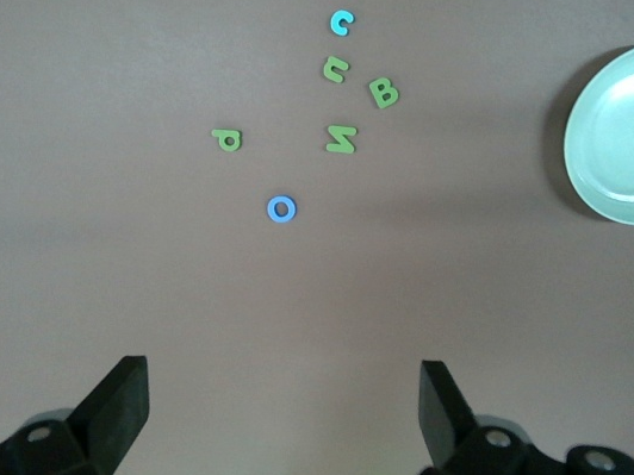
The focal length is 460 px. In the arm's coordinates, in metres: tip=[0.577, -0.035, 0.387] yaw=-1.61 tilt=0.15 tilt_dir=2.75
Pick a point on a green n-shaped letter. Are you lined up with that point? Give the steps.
Green n-shaped letter: pixel (342, 147)
Going straight down, the gripper lands at: (321, 186)
Error right in the picture: about 0.026 m
Error up in the picture: about 0.047 m
Picture right, in the arm's axes = (cos(yaw), sin(yaw)) = (cos(-1.61), sin(-1.61)) = (-0.039, -0.999)
Picture up, in the arm's axes = (-sin(yaw), cos(yaw)) = (0.999, -0.039)
Move = error right * picture right + error up * picture up = 0.026 * (-0.039, -0.999) + 0.047 * (0.999, -0.039) = (0.046, -0.028) m
Target = tip + move = (0.577, -0.035) + (0.046, -0.028) = (0.623, -0.063) m
Length of the move = sqrt(0.046^2 + (-0.028)^2) = 0.054 m
Lined up (within 0.02 m)? 0.054 >= 0.02, so no
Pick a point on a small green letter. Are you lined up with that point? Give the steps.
Small green letter: pixel (385, 93)
Going straight down, the gripper lands at: (321, 186)
Error right in the picture: about 0.074 m
Error up in the picture: about 0.106 m
Picture right, in the arm's axes = (cos(yaw), sin(yaw)) = (cos(-1.61), sin(-1.61)) = (-0.039, -0.999)
Picture up, in the arm's axes = (-sin(yaw), cos(yaw)) = (0.999, -0.039)
Move = error right * picture right + error up * picture up = 0.074 * (-0.039, -0.999) + 0.106 * (0.999, -0.039) = (0.103, -0.078) m
Target = tip + move = (0.577, -0.035) + (0.103, -0.078) = (0.680, -0.113) m
Length of the move = sqrt(0.103^2 + (-0.078)^2) = 0.129 m
Lined up (within 0.02 m)? 0.129 >= 0.02, so no
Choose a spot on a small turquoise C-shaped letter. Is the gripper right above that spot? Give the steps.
Small turquoise C-shaped letter: pixel (342, 16)
Going straight down, the gripper lands at: (321, 186)
Error right in the picture: about 0.028 m
Error up in the picture: about 0.187 m
Picture right, in the arm's axes = (cos(yaw), sin(yaw)) = (cos(-1.61), sin(-1.61)) = (-0.039, -0.999)
Picture up, in the arm's axes = (-sin(yaw), cos(yaw)) = (0.999, -0.039)
Move = error right * picture right + error up * picture up = 0.028 * (-0.039, -0.999) + 0.187 * (0.999, -0.039) = (0.186, -0.035) m
Target = tip + move = (0.577, -0.035) + (0.186, -0.035) = (0.763, -0.070) m
Length of the move = sqrt(0.186^2 + (-0.035)^2) = 0.189 m
Lined up (within 0.02 m)? 0.189 >= 0.02, so no
